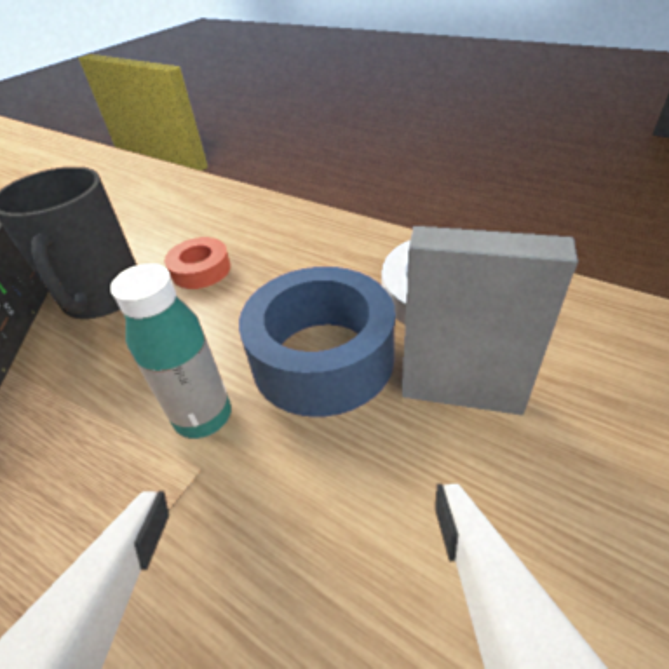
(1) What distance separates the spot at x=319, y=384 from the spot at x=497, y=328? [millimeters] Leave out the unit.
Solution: 114
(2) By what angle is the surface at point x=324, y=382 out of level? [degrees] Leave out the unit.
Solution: 90
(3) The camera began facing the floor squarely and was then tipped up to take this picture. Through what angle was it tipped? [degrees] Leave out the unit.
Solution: 46
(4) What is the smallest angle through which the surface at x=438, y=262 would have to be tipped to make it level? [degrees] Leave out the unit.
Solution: 90
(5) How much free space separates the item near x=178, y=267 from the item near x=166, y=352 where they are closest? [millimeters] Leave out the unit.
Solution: 128
